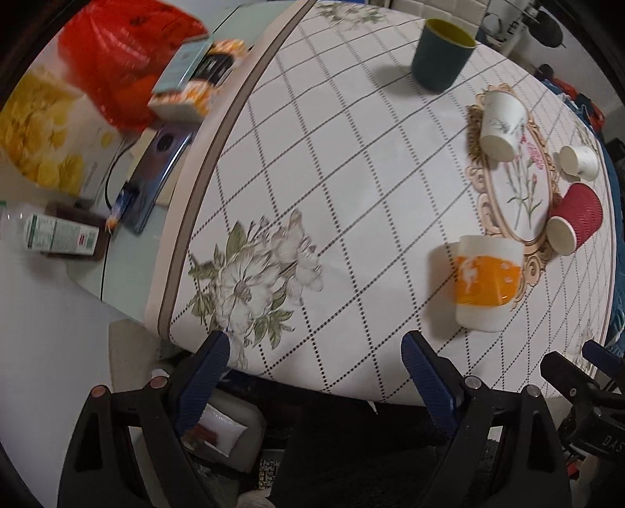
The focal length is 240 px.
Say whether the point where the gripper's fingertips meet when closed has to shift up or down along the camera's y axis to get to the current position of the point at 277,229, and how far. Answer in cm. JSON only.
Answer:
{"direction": "up", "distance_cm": 7.0}

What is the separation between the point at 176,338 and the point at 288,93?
1.106ft

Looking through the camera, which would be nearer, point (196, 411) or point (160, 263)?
point (196, 411)

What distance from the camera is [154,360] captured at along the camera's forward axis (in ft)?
1.750

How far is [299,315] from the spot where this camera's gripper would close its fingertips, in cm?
10.9

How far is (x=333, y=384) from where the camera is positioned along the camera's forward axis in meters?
0.230

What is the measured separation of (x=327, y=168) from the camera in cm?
24.3

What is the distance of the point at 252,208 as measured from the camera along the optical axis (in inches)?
9.69

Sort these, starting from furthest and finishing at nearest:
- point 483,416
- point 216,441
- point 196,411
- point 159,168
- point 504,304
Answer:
point 216,441 > point 159,168 > point 504,304 > point 196,411 > point 483,416

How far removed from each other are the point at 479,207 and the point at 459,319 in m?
0.136

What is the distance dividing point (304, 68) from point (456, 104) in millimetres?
219

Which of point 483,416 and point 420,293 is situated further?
point 420,293

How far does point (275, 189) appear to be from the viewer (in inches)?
9.67

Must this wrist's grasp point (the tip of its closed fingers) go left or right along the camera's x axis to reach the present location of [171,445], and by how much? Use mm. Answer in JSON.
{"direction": "left", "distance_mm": 37}

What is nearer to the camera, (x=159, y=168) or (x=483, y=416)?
(x=483, y=416)

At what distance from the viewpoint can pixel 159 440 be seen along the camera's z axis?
0.041 m

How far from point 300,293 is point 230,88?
0.949ft

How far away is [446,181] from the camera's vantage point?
233 millimetres

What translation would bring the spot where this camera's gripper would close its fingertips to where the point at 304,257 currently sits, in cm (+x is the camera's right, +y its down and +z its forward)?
(-1.0, -4.1, 10.9)

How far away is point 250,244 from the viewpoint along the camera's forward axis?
24.4cm

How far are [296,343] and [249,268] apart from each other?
0.092 meters

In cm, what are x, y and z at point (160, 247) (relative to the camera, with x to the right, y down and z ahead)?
(-18.8, -2.0, 25.0)

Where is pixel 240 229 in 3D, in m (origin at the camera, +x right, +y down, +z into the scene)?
(-0.079, -0.036, 0.245)

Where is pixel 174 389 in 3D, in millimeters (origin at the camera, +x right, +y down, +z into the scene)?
(-48, 43, 63)

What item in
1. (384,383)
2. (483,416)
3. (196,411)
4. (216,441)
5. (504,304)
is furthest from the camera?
(216,441)

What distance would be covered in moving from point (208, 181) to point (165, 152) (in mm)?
91

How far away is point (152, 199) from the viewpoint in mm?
248
